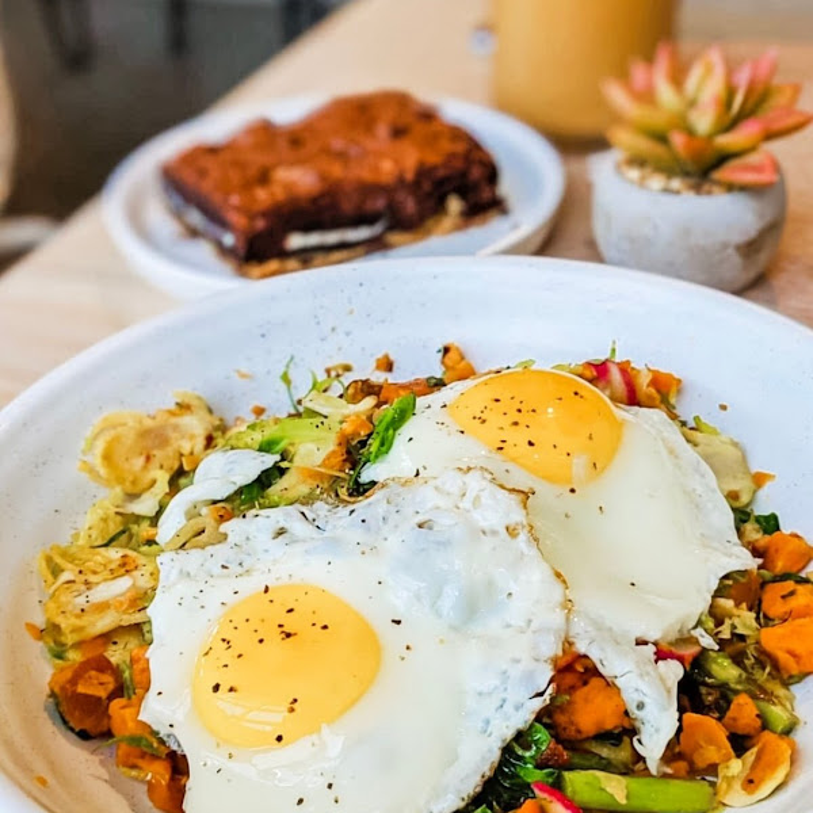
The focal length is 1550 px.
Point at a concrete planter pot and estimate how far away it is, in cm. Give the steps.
Location: (686, 228)
Opposite edges: (592, 212), (778, 244)
Span in the image = √((778 - 592)² + (244 - 212)²) = 189 px
Actual span ≈ 6.2 cm
Distance = focal length · actual span / span in the image = 1550 · 6.2 / 189 = 50.8 cm
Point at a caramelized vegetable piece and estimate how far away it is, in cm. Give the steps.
Location: (86, 694)
Opposite edges: (80, 736), (91, 657)
Span in the image = √((91 - 80)² + (736 - 657)²) = 80 px
Actual span ≈ 1.9 cm
Distance = focal length · actual span / span in the image = 1550 · 1.9 / 80 = 36.8 cm
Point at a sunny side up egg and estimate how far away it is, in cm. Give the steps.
Location: (592, 515)
Opposite edges: (478, 380), (687, 632)
Span in the image = √((687 - 478)² + (632 - 380)²) = 327 px
Actual span ≈ 8.5 cm
Distance = focal length · actual span / span in the image = 1550 · 8.5 / 327 = 40.3 cm
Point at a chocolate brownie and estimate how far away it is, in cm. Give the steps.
Location: (331, 178)
Opposite edges: (168, 199), (488, 156)
Span in the image = √((488 - 168)² + (199 - 156)²) = 323 px
Actual span ≈ 13.0 cm
Distance = focal length · actual span / span in the image = 1550 · 13.0 / 323 = 62.4 cm
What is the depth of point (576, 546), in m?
0.389
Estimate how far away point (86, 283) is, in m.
0.585
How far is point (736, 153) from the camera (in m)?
0.507
